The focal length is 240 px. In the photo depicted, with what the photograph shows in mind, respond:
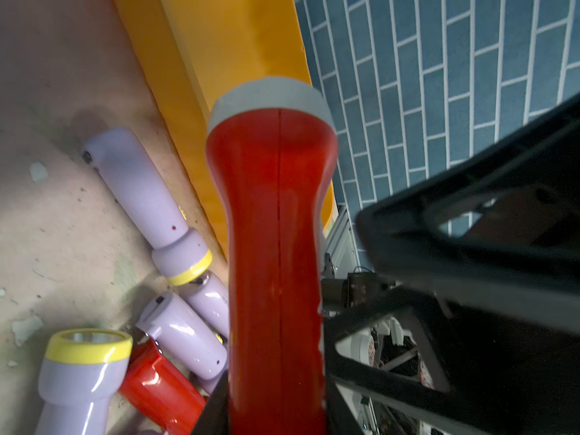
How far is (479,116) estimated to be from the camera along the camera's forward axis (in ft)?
1.71

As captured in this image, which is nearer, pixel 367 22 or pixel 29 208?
pixel 29 208

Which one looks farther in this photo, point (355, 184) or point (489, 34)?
point (355, 184)

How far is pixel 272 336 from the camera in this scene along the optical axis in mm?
63

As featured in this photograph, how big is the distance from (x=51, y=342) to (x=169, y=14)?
206mm

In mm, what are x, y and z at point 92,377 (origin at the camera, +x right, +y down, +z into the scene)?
(-115, 87, 129)

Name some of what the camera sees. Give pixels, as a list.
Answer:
- red flashlight [273, 226]

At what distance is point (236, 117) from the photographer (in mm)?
75

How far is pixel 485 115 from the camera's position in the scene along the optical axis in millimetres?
516

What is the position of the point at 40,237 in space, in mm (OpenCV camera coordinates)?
(-162, 12, 147)

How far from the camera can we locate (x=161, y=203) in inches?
7.24

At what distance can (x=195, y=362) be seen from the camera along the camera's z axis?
0.20 meters

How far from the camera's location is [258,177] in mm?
71

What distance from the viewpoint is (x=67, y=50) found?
17.0 cm

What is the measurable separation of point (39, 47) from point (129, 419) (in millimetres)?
262

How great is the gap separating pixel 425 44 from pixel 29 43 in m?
0.58

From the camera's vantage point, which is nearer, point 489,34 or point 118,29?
point 118,29

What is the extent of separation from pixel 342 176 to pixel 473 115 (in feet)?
0.95
